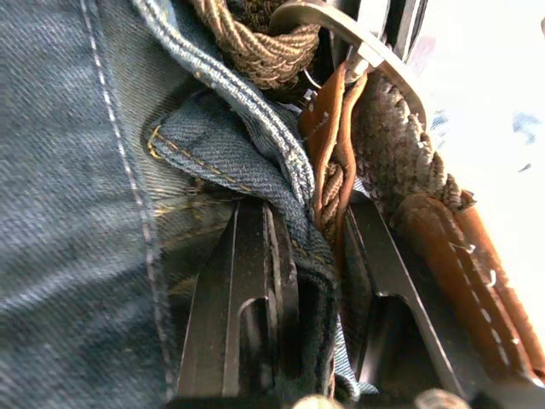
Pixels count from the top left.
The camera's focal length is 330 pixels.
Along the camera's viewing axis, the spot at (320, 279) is 7.4 cm out.
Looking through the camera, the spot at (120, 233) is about 7.4 cm away.
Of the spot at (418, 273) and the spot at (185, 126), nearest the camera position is the spot at (418, 273).
